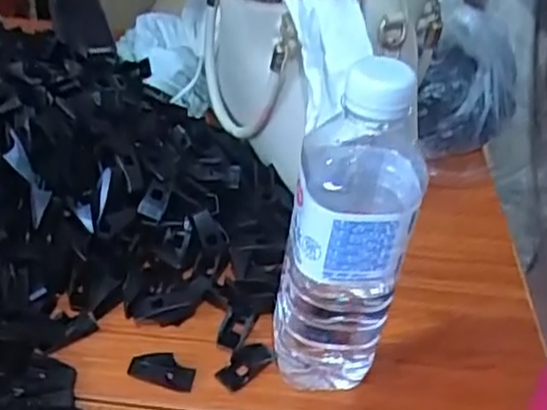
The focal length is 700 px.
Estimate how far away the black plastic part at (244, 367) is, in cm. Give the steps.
Endpoints: (222, 384), (266, 345)
True span ~ 3.9 cm
Span in the image = sqrt((266 - 222)**2 + (384 - 345)**2) = 59 px
Depth = focal length * true span / span in the image = 700 * 3.9 / 59 = 46.3 cm
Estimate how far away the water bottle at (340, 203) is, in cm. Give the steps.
Endpoints: (382, 57), (325, 390)
True span ~ 19.4 cm
Span in the image = sqrt((382 - 325)**2 + (390 - 57)**2) = 338 px
Depth = focal length * true span / span in the image = 700 * 19.4 / 338 = 40.2 cm
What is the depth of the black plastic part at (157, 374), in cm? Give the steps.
Endpoints: (132, 358), (194, 378)
True span ~ 4.3 cm
Span in the image = sqrt((194 - 132)**2 + (378 - 358)**2) = 65 px
Depth = focal length * true span / span in the image = 700 * 4.3 / 65 = 46.3 cm
